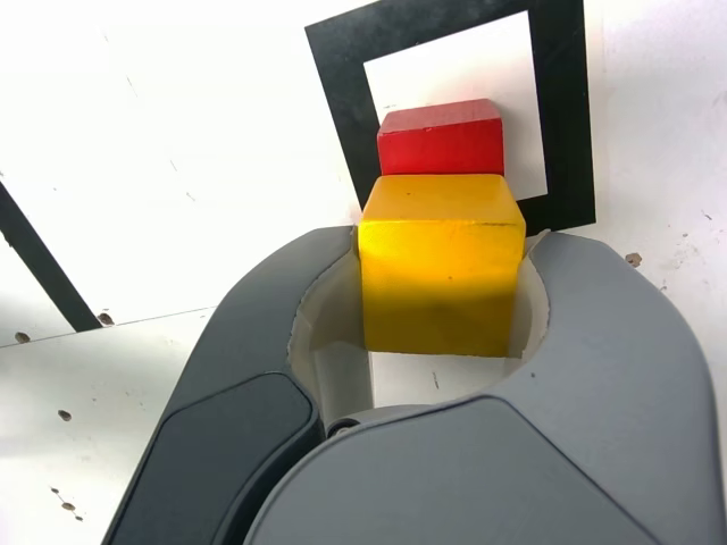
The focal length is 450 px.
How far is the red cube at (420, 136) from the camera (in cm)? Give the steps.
Actual size ≈ 4.0 cm
Edge pixels: (377, 136), (502, 136)
Apparent size = 502 − 377 = 125 px
Depth = focal length × actual size / apparent size = 450 × 4.0 / 125 = 14.4 cm
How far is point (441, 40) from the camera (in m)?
0.164
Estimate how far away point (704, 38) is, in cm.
15.4
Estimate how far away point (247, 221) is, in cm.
21.2
